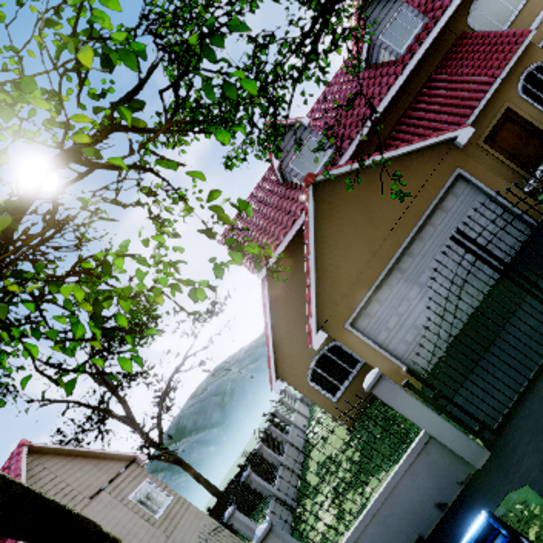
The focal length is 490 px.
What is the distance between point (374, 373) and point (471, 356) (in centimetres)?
422

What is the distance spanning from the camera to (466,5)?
61.6 feet

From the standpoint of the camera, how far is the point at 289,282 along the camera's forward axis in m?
19.1

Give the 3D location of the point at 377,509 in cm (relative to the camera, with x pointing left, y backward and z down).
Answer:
(-193, -845, 426)

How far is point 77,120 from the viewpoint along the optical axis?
11.8 ft

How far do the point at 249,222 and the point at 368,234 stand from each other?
10.1m

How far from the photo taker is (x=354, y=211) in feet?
42.6

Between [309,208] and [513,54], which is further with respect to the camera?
[513,54]

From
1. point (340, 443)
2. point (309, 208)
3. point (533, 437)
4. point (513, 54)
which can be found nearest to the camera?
point (533, 437)

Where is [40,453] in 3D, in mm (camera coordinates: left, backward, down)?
(8342, -18638, 6704)

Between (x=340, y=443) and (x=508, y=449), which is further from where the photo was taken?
(x=340, y=443)

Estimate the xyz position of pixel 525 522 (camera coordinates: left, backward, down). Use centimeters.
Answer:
(-348, -626, 342)

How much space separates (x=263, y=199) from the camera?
22.5 m

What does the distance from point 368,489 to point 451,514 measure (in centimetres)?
441

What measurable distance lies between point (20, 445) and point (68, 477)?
2.01 meters

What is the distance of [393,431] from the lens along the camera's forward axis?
528 inches

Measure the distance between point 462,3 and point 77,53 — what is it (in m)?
20.1

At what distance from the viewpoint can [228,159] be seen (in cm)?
1286

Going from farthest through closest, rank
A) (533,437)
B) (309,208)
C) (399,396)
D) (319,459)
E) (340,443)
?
1. (319,459)
2. (340,443)
3. (309,208)
4. (399,396)
5. (533,437)

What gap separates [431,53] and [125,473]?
20738 millimetres

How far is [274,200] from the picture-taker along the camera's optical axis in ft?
69.5

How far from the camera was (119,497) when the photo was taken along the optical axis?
18.9 m

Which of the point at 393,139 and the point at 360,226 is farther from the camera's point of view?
the point at 393,139
